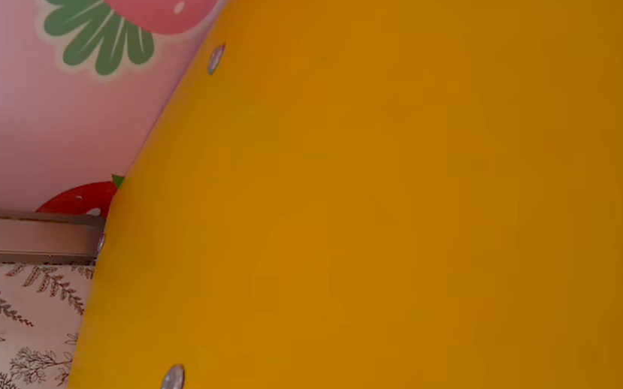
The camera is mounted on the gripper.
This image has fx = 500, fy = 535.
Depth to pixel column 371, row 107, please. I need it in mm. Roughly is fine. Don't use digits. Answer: ninety-nine millimetres
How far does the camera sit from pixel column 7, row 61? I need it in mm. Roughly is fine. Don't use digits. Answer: two hundred ten millimetres
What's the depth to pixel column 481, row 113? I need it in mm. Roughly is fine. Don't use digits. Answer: seventy-six millimetres
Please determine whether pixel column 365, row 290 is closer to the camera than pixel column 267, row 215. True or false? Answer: true
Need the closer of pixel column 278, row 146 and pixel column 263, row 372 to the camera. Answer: pixel column 263, row 372
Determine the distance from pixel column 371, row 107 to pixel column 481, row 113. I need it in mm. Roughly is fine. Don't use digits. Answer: twenty-six millimetres
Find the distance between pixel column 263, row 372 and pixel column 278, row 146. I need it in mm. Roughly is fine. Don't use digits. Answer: fifty-four millimetres
